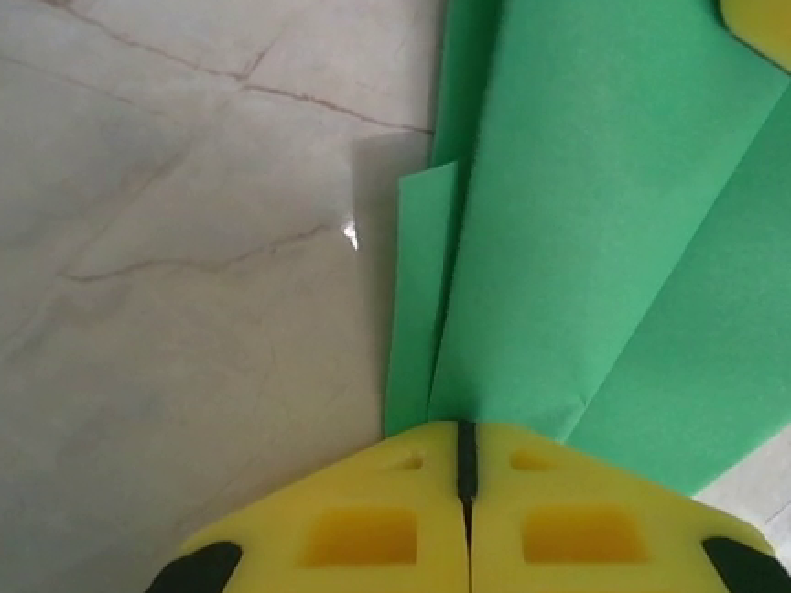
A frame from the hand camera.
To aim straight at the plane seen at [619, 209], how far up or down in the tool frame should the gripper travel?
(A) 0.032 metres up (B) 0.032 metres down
(A) 0.032 metres up

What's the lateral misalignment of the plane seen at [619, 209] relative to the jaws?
0.018 metres right

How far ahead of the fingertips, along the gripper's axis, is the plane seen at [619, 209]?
0.009 metres

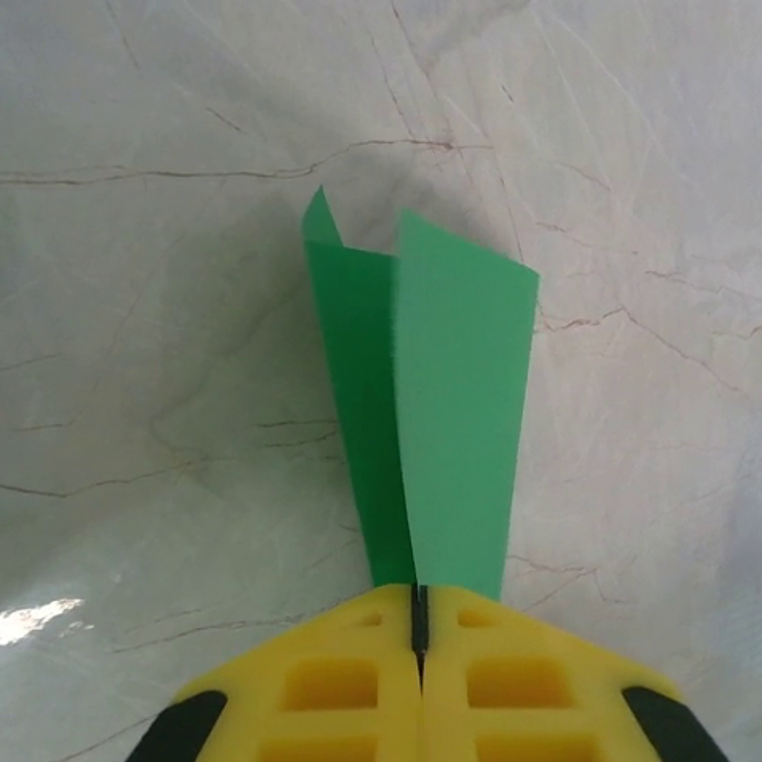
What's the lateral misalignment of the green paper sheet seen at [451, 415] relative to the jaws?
0.008 metres right

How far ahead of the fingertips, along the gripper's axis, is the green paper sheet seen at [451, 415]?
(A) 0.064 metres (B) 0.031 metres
(A) 0.064 metres

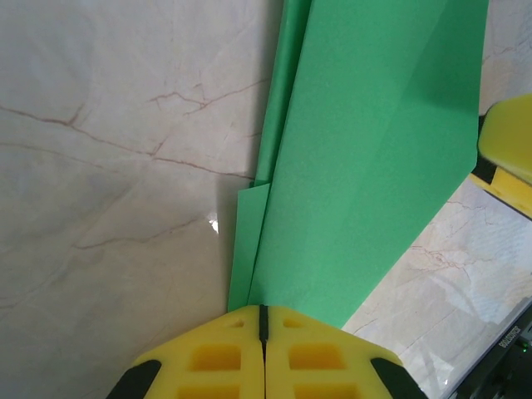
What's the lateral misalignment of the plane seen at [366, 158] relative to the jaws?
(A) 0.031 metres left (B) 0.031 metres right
(B) 0.031 metres right

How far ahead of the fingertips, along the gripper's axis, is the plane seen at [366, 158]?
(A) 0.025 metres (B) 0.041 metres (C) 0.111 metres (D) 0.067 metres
(A) 0.025 metres

